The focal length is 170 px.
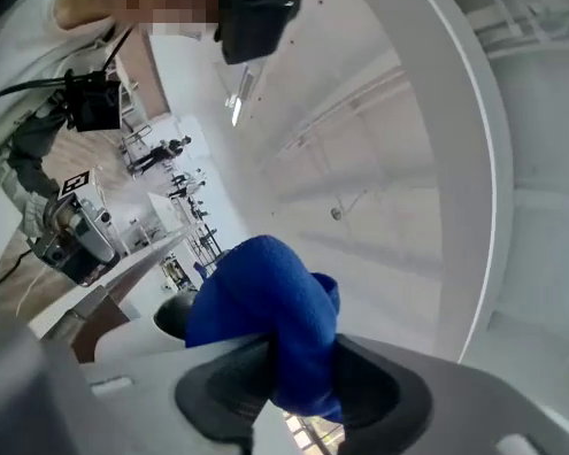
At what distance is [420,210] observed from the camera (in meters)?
1.915

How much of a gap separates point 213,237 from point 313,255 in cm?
401.6

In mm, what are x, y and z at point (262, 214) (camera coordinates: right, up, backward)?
(-784, 477, -6269)

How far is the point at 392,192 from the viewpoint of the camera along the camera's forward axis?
216.9cm

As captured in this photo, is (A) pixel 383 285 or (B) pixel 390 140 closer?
(B) pixel 390 140

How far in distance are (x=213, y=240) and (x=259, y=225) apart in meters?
1.893

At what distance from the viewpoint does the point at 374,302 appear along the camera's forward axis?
3.396 meters

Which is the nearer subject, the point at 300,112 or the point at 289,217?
the point at 300,112

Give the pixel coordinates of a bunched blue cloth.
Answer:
[266,301]

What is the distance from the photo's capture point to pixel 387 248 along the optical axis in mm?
2639

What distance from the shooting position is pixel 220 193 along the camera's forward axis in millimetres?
6558

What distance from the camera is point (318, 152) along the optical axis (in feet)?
9.986

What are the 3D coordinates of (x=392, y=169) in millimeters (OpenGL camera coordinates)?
(1408, 810, -2016)

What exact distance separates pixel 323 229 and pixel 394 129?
2.625m

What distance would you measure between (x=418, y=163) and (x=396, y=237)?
1216 mm

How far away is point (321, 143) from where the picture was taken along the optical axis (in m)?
2.938

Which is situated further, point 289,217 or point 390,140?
point 289,217

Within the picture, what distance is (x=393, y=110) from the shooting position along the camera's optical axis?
1628mm
